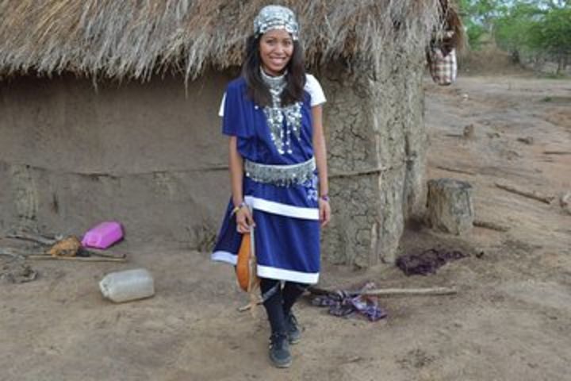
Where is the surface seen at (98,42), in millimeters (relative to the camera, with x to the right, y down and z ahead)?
(-1265, -1002, 4367)

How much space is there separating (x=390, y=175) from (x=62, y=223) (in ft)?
8.88

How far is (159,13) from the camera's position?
432 centimetres

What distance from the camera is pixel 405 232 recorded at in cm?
484

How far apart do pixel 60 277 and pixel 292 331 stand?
6.28 feet

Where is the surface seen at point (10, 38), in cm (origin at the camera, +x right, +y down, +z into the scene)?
(-202, -112, 474)

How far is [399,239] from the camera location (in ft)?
15.2

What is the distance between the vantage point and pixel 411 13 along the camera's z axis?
12.5 feet

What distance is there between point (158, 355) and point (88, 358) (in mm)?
351

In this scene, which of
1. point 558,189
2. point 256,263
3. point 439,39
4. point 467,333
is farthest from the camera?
point 558,189

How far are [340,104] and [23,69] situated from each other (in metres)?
2.27

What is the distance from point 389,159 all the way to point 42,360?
246cm

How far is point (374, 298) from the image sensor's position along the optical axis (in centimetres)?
386

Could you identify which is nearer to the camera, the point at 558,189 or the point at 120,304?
the point at 120,304

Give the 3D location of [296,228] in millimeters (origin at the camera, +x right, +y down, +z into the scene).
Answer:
(48, 168, 2869)

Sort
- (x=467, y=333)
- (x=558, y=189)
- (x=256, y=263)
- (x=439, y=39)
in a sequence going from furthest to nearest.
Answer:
(x=558, y=189)
(x=439, y=39)
(x=467, y=333)
(x=256, y=263)

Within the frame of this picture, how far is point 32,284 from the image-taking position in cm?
432

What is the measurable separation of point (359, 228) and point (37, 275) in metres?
2.25

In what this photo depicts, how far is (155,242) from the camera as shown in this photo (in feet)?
16.0

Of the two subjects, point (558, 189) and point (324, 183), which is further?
point (558, 189)

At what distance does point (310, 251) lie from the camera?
9.56 feet

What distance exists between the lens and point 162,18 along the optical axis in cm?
429

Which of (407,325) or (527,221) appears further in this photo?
(527,221)
